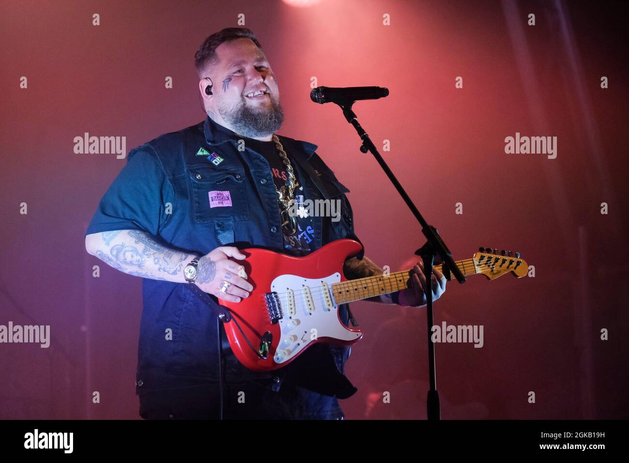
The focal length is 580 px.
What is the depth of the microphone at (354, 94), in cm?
242.2
